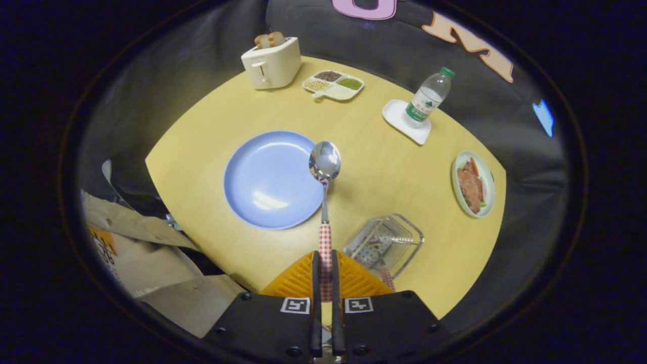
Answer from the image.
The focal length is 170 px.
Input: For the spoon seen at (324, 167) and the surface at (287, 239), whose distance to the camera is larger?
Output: the surface at (287, 239)
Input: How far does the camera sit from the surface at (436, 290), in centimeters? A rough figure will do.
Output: 25 centimeters
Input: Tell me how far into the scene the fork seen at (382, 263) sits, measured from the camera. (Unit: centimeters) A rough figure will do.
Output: 27 centimeters
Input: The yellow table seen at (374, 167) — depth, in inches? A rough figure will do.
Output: 13 inches
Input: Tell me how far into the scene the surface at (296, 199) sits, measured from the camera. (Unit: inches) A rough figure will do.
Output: 12 inches
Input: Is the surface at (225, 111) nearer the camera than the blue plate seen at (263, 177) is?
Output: no
